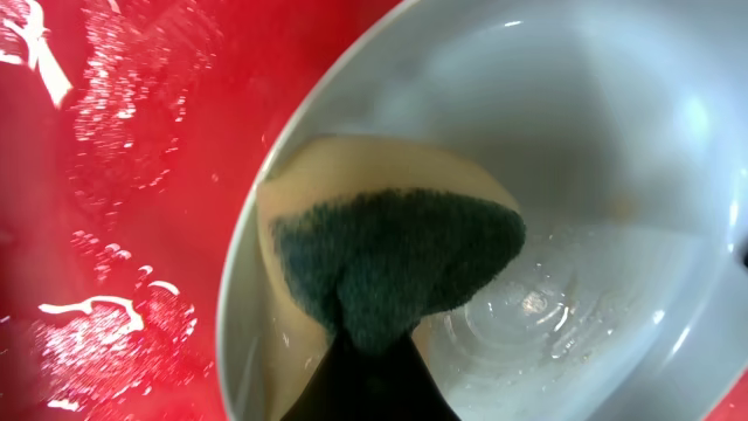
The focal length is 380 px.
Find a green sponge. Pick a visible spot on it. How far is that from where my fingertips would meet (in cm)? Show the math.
Where the fingertips would meet: pixel (371, 345), depth: about 9.5 cm
Green sponge: pixel (390, 253), depth: about 8.6 cm
Forward = object depth - fingertip depth = 8.6 - 9.5 = -0.9 cm
Right of the fingertips: about 0.5 cm
Down from the fingertips: about -2.4 cm
Total distance = sqrt(forward^2 + right^2 + down^2) = sqrt((-0.9)^2 + 0.5^2 + (-2.4)^2) = 2.6 cm
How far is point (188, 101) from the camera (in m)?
0.083
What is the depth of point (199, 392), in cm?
10.6
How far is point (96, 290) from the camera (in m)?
0.090
